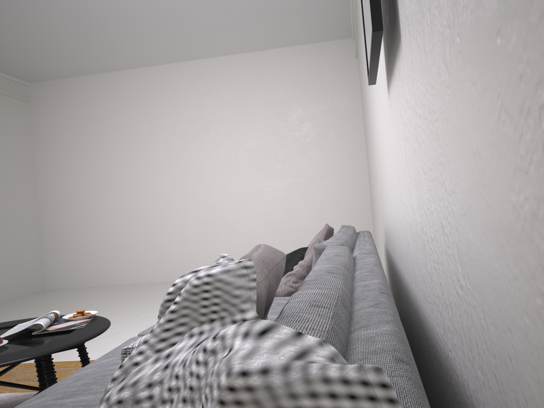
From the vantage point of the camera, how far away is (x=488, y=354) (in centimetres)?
58

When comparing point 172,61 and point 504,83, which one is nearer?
point 504,83

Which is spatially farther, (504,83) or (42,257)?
(42,257)

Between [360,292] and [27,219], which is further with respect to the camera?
[27,219]

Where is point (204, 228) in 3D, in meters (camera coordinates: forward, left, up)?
(6.91, 1.27, -0.35)

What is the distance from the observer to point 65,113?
7228 mm

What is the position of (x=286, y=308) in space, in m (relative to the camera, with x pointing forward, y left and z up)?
(0.76, 0.01, -0.17)

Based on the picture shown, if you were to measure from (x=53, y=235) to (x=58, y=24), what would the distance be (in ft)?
11.0

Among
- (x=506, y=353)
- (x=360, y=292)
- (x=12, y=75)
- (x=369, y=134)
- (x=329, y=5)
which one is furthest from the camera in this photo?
(x=12, y=75)

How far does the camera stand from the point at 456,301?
2.48 feet

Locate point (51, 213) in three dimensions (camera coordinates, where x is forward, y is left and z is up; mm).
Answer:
(7271, 3693, -144)

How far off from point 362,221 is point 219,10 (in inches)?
129

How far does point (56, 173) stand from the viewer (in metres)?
7.26

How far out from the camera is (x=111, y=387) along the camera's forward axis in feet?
2.18

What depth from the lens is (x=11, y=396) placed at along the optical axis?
2595 millimetres

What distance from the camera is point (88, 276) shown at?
283 inches

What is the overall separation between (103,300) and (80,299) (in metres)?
0.51

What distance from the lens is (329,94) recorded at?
6.63 m

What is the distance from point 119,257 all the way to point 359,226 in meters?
3.62

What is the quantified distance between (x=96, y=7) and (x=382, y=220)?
151 inches

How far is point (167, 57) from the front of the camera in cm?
668

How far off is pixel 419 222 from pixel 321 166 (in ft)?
18.2

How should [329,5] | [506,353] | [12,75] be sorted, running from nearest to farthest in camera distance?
[506,353] < [329,5] < [12,75]
